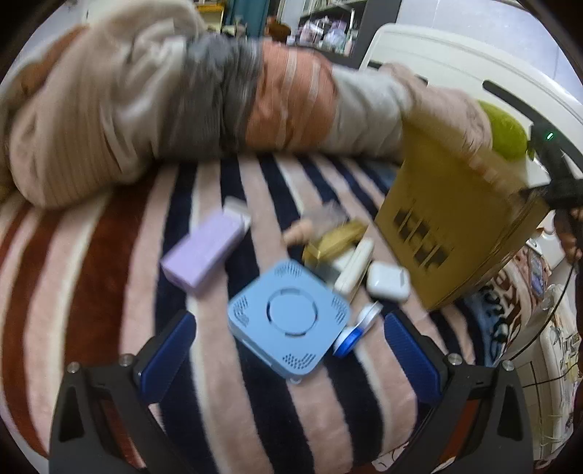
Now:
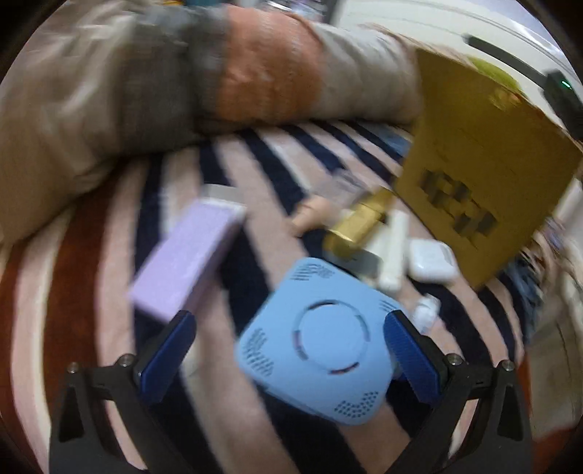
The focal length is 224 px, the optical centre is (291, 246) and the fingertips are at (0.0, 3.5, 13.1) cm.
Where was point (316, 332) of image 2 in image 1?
[282, 307]
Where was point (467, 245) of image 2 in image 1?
[422, 273]
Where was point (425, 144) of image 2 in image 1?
[401, 188]
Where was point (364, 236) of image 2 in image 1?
[333, 252]
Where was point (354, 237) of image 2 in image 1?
[323, 252]
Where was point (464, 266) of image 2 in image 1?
[419, 291]
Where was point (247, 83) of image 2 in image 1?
[268, 116]
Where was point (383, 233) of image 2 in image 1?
[350, 253]
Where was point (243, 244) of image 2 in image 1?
[246, 246]
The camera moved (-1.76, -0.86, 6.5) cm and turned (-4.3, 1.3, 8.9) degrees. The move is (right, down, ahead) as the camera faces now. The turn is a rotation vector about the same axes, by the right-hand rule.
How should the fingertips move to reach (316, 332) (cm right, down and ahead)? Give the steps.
Match in image 1: (282, 307)
Lens distortion: too large to triangulate
Depth by eye ≈ 10.8 cm
Right of the camera ≈ 1.3 cm
Down from the camera ≈ 4.4 cm
From the fingertips = (right, down, depth) − fingertips = (1.3, 4.4, 10.8) − (0.0, 3.5, 13.1) = (1.3, 0.9, -2.3) cm
Is that point where the fingertips would close? yes
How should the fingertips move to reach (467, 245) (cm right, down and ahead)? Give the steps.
Match in image 1: (422, 273)
Lens distortion: too large to triangulate
Depth by eye ≈ 16.3 cm
Right of the camera ≈ 16.6 cm
Down from the camera ≈ -0.1 cm
From the fingertips = (right, down, depth) − fingertips = (16.6, -0.1, 16.3) − (0.0, 3.5, 13.1) = (16.6, -3.6, 3.2) cm
Is that point where the fingertips would close? no
